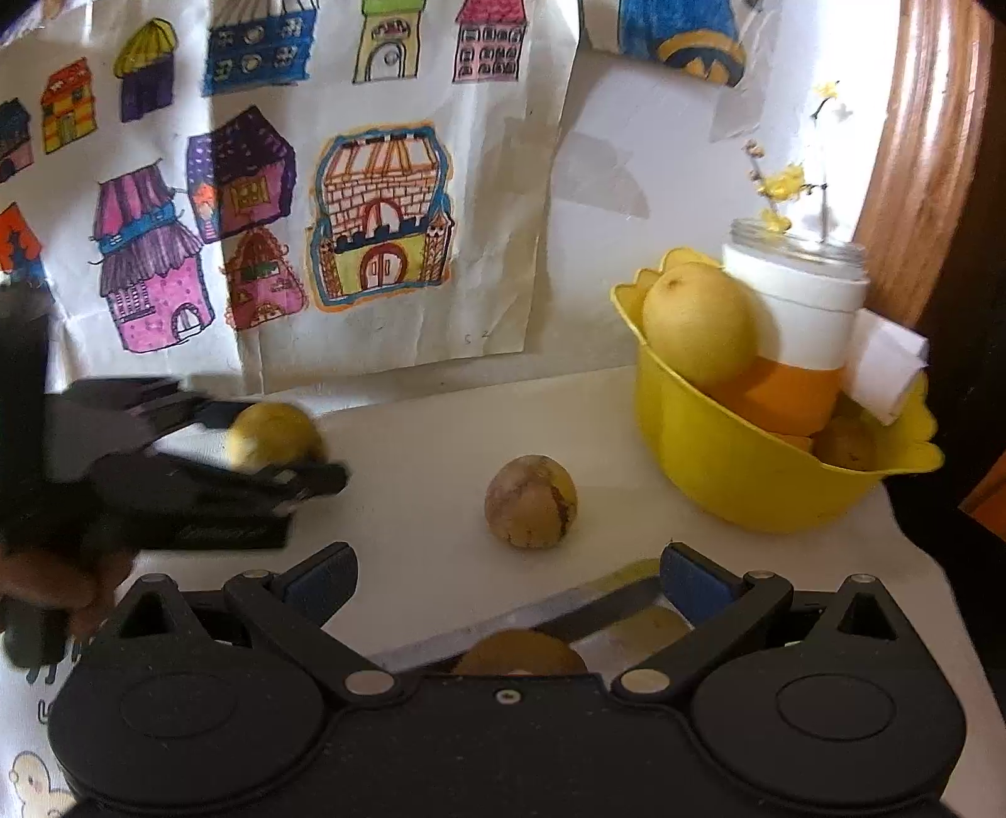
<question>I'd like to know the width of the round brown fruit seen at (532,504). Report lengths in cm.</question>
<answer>4.7 centimeters</answer>
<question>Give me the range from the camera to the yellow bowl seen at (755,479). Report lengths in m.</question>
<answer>0.205 meters</answer>
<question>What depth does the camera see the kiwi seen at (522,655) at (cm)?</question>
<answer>15.7 centimeters</answer>
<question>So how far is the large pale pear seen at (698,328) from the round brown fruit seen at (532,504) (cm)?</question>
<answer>11.1 centimeters</answer>
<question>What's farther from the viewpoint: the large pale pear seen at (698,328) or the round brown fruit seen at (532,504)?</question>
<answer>the round brown fruit</answer>
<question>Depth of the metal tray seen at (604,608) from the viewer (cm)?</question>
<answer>21.2 centimeters</answer>
